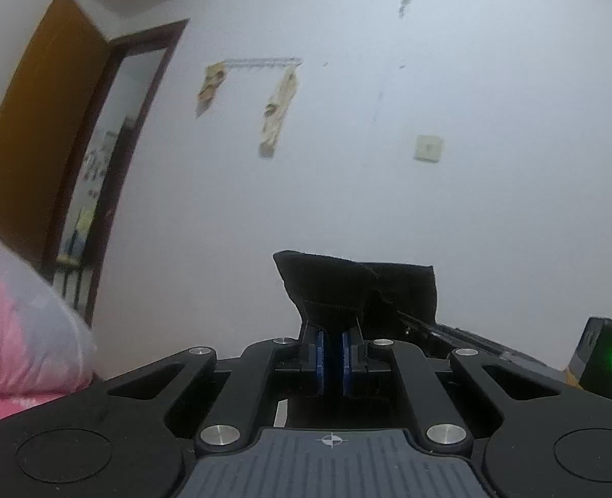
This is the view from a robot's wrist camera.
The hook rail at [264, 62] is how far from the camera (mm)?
1530

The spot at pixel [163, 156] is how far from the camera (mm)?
1714

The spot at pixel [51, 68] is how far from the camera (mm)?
1709

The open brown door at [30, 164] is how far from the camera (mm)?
1837

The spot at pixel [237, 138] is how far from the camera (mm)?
1517

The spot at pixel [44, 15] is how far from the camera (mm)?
1444

